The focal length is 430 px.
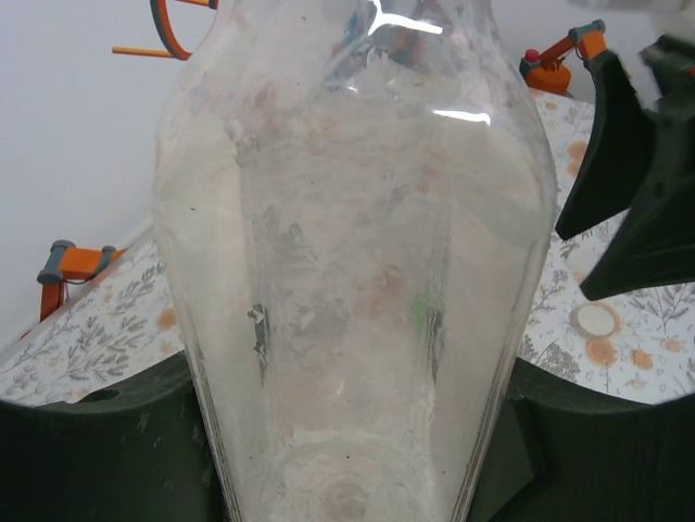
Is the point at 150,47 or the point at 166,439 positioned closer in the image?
the point at 166,439

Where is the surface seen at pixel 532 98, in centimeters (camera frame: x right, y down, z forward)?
(31.5, -27.2, 70.2)

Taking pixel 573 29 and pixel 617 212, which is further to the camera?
pixel 573 29

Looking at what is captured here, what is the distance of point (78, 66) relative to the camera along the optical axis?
487 millimetres

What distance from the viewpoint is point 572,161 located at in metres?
0.613

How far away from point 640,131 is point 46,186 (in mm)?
602

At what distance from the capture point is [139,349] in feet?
1.664

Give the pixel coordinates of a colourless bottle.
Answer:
(348, 272)

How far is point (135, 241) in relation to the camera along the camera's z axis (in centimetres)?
63.1

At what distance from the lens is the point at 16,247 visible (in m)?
0.514

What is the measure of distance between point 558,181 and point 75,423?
0.651 meters

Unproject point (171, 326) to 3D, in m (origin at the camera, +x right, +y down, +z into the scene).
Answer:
(-0.212, 0.080, 0.522)

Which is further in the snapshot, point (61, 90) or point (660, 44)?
point (61, 90)

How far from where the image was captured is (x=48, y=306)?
22.53 inches

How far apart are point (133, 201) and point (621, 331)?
2.129 ft

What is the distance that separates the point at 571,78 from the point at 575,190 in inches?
23.19

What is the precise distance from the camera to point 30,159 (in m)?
0.488

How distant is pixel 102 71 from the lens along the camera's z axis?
510 millimetres
